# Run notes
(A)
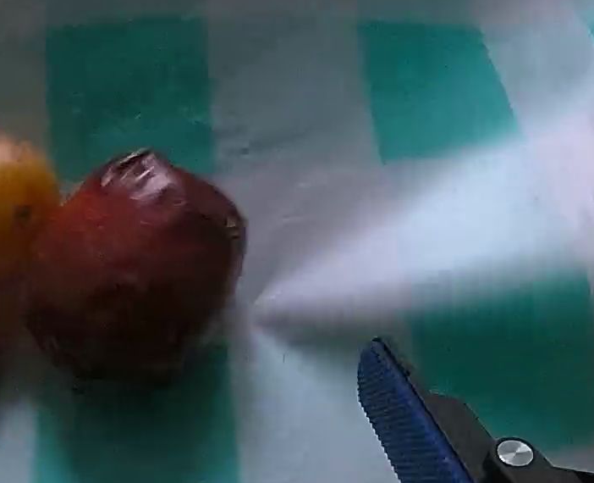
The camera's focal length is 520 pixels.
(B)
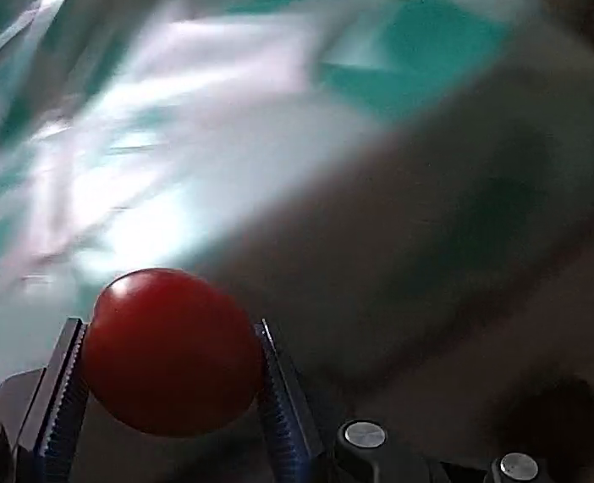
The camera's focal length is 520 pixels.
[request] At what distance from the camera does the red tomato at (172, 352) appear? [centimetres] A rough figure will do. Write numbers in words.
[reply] ten centimetres
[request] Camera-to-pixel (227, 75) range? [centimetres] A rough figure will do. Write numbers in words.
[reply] twenty-three centimetres
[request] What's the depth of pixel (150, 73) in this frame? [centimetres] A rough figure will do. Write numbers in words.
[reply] twenty-nine centimetres
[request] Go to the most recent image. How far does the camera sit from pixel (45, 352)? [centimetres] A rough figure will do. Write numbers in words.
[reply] fifteen centimetres
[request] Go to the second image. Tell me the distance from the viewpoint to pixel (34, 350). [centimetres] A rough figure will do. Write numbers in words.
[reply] fifteen centimetres
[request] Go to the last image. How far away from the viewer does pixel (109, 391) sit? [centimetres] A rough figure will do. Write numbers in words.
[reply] ten centimetres
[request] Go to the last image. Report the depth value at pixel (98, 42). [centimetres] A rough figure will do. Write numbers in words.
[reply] thirty-five centimetres
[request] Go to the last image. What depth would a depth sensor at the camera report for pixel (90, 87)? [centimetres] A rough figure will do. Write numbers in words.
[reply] thirty-five centimetres
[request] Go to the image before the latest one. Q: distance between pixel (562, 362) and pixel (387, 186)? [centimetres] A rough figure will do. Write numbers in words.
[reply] eight centimetres
